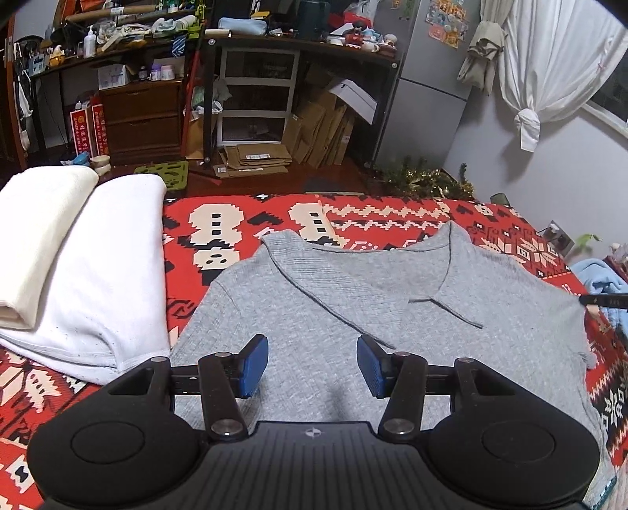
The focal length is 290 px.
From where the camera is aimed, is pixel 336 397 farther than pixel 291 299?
No

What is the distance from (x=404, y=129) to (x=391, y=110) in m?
0.147

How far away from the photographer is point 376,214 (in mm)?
425

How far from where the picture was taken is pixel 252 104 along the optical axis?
60.84 inches

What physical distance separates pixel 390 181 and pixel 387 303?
1375 mm

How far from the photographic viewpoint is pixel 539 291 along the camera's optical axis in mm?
350

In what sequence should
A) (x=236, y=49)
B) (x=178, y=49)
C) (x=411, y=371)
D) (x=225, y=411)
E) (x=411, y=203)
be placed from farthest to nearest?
(x=236, y=49), (x=178, y=49), (x=411, y=203), (x=411, y=371), (x=225, y=411)

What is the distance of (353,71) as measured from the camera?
1.371 metres

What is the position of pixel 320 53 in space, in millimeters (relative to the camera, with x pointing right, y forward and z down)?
(38, 1357, -1298)

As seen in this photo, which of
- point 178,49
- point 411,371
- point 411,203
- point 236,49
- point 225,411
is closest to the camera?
point 225,411

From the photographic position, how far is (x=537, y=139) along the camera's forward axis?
1.008 metres

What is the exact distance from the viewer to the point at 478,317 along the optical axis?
0.292 metres

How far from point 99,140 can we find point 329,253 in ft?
5.887

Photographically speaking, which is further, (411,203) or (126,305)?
(411,203)

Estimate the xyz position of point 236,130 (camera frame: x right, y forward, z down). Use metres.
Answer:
(-0.486, 1.630, -0.906)

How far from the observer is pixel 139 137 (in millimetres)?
1285

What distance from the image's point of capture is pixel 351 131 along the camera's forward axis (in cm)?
168.0

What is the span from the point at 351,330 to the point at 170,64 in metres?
1.636

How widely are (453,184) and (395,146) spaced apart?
420 millimetres

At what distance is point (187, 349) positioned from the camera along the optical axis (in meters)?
0.215

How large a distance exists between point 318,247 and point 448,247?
18.7cm

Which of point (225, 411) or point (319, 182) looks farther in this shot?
point (319, 182)

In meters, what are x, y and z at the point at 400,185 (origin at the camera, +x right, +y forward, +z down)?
(0.466, 1.487, -0.486)
